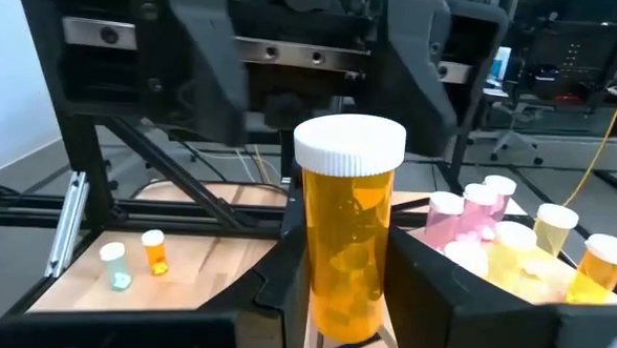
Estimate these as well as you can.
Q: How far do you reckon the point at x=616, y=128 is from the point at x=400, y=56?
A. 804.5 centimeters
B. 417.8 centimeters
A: B
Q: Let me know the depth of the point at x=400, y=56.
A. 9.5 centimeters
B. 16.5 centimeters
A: A
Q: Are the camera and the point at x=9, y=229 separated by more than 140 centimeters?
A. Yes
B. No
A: B
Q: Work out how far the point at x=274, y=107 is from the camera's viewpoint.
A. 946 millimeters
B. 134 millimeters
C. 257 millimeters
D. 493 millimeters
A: B
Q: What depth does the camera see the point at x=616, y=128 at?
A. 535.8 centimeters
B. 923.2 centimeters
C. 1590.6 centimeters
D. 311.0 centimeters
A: D
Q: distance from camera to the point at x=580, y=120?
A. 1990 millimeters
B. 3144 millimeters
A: B
